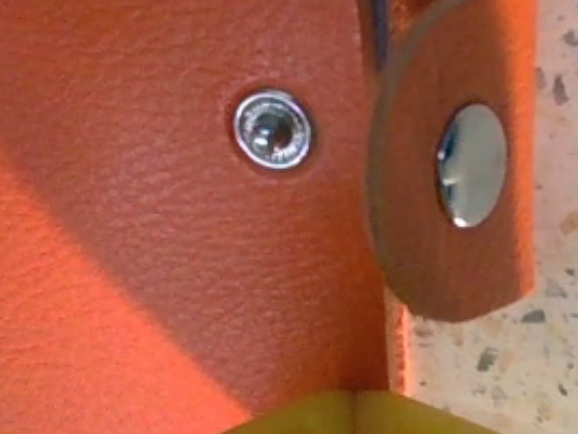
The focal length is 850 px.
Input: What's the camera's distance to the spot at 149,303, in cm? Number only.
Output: 9.5
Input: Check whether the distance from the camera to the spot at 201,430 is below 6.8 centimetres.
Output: no
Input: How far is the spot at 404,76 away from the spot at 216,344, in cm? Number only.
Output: 4.0
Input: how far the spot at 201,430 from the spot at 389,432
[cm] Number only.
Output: 2.6
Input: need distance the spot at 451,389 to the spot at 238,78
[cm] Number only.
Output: 4.6
